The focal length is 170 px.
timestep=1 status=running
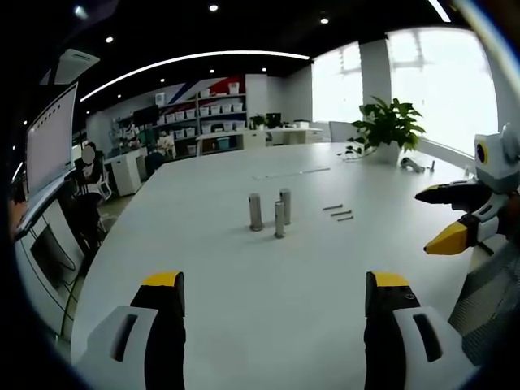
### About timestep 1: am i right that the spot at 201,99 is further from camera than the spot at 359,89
yes

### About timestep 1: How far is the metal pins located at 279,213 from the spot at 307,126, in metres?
around 4.05 m

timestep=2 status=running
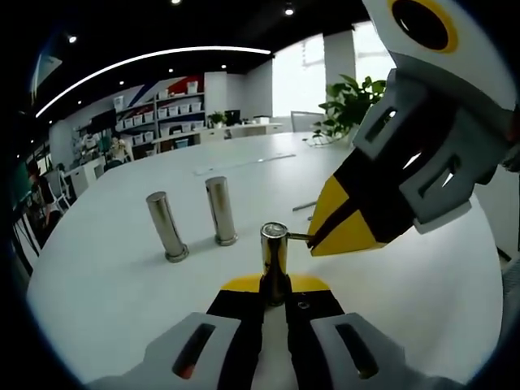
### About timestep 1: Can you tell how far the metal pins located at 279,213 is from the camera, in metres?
around 0.27 m

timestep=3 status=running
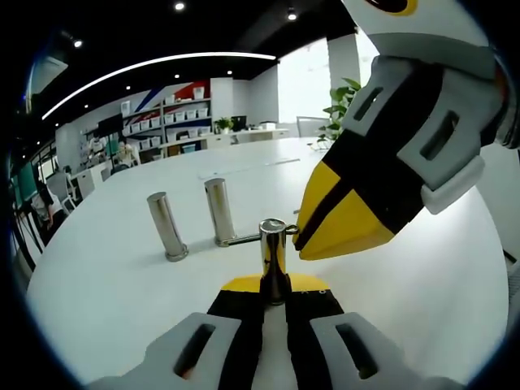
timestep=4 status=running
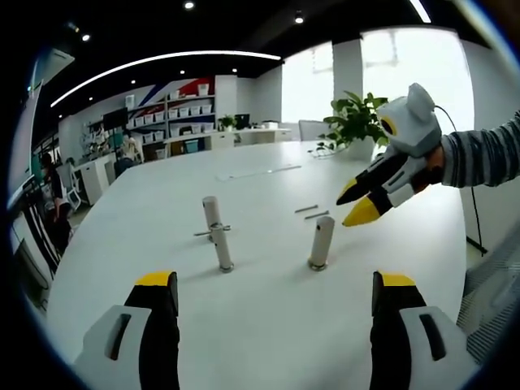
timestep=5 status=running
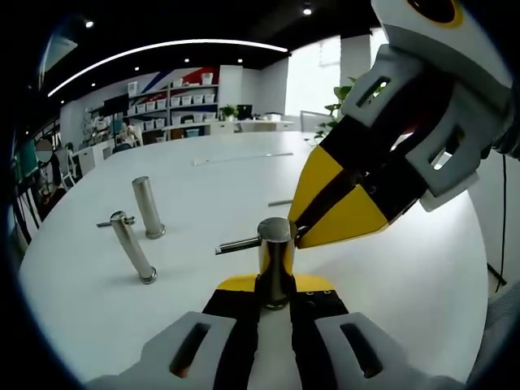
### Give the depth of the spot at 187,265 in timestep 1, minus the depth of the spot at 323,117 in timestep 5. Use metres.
-1.38 m

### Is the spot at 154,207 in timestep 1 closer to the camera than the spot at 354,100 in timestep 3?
no

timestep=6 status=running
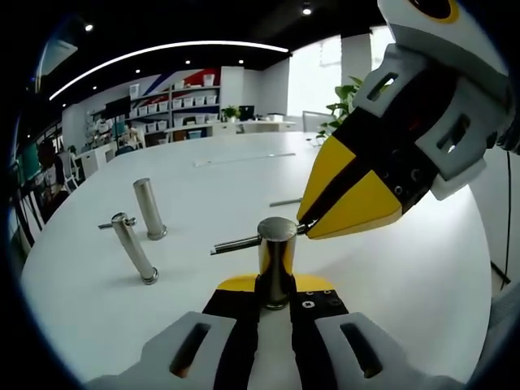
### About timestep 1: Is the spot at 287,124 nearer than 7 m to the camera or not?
yes

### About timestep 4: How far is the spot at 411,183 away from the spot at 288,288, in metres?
around 0.18 m

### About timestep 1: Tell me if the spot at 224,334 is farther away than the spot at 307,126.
no

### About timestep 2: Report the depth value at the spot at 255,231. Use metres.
around 0.19 m

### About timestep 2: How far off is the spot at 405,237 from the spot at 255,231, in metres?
around 0.18 m

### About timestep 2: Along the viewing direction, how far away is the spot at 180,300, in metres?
around 0.10 m

